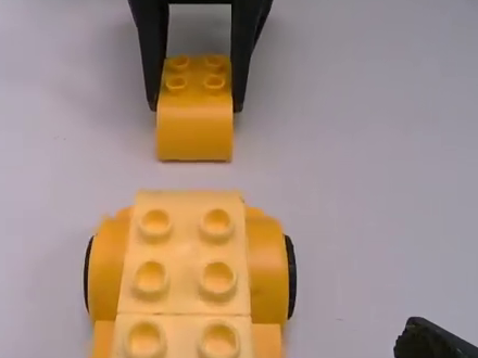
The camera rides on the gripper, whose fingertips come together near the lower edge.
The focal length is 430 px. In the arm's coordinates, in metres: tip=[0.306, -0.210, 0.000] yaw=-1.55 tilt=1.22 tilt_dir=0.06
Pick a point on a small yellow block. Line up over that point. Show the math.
Small yellow block: at (195, 101)
Where the gripper would land: (190, 341)
Error right in the image ≈ 0.000 m
Error up in the image ≈ 0.107 m
Image right, in the arm's axes = (cos(yaw), sin(yaw)) = (cos(-1.55), sin(-1.55)) = (0.021, -1.000)
Image up, in the arm's axes = (-sin(yaw), cos(yaw)) = (1.000, 0.021)
Move = error right × image right + error up × image up = 0.000 × (0.021, -1.000) + 0.107 × (1.000, 0.021) = (0.107, 0.002) m
New position = tip + move = (0.306, -0.210) + (0.107, 0.002) = (0.413, -0.208) m
Length of the move = √(0.107² + 0.002²) = 0.107 m
Lined up already (within 0.02 m)? 0.107 ≥ 0.02, so no
